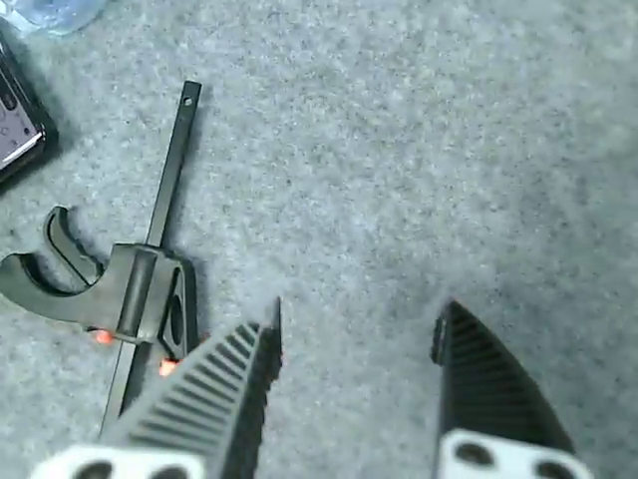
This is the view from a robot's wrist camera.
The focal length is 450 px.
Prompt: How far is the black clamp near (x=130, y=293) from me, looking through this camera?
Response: Roughly 7.3 inches

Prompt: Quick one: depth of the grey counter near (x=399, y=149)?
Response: Roughly 7.6 inches

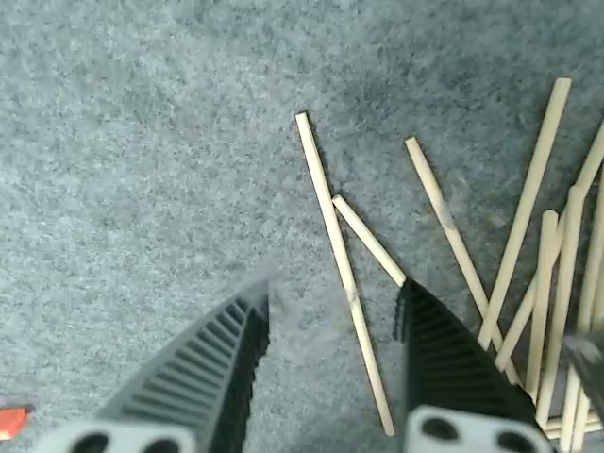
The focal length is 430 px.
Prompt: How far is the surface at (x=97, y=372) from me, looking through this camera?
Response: Roughly 9.1 inches

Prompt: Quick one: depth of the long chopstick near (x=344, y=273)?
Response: Roughly 8.0 inches

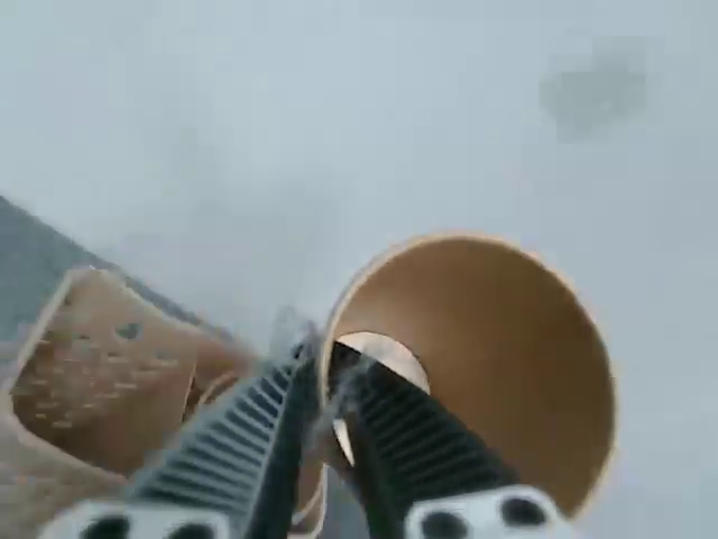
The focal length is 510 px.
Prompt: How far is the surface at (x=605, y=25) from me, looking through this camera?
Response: Roughly 11.7 inches

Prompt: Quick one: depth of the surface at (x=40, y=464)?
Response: Roughly 7.1 inches

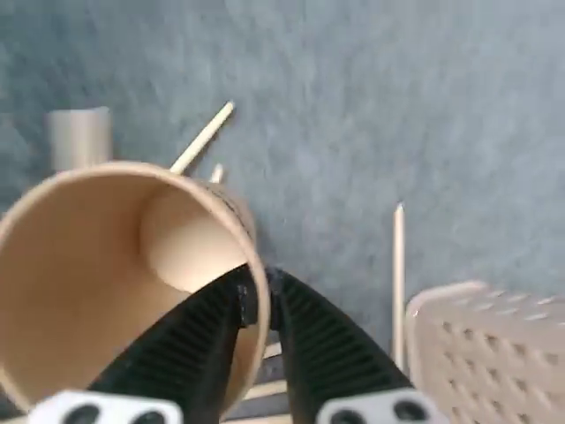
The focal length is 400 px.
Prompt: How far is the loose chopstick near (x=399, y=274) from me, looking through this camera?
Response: Roughly 9.8 inches

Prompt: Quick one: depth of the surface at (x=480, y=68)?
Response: Roughly 10.9 inches

